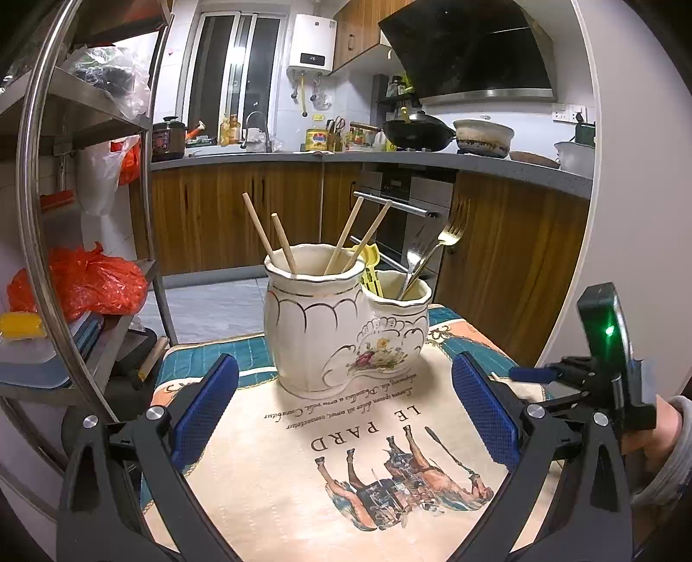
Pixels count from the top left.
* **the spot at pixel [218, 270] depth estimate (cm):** 152.6
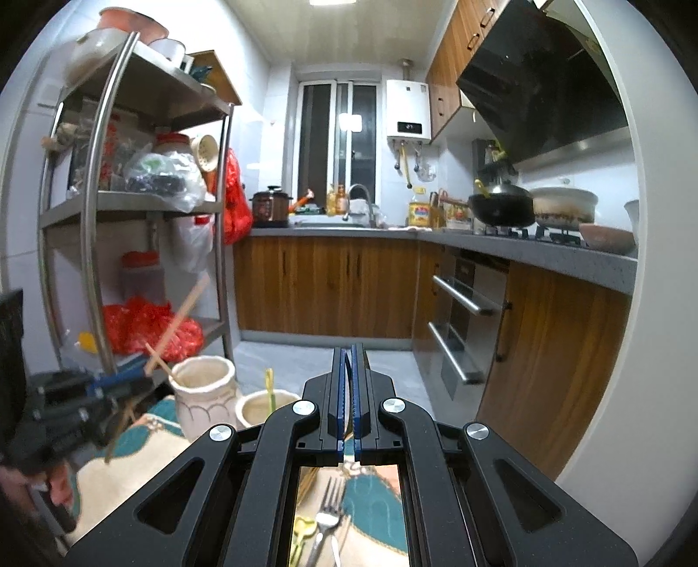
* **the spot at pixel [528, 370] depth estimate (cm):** 43.1
